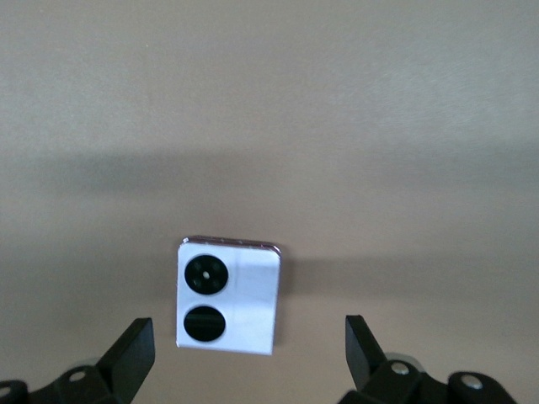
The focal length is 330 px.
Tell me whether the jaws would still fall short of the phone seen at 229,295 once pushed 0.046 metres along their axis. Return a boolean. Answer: True
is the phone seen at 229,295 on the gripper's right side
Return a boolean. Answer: False
